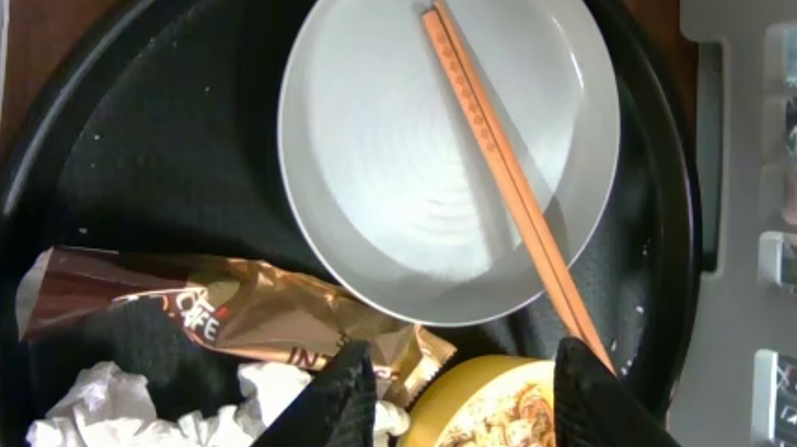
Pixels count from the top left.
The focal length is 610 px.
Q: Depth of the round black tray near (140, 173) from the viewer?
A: Around 231 millimetres.
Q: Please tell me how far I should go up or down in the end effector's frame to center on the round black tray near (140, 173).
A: Down: 35 millimetres.
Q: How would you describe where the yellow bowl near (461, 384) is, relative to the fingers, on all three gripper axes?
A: Left: 3 millimetres / down: 141 millimetres / forward: 129 millimetres.
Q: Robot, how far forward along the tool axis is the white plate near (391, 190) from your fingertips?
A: Around 178 millimetres.
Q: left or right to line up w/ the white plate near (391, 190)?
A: Left.
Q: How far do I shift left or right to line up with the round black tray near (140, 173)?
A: Left: 126 millimetres.
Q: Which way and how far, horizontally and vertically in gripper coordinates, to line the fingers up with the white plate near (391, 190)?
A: Left: 37 millimetres / down: 67 millimetres.
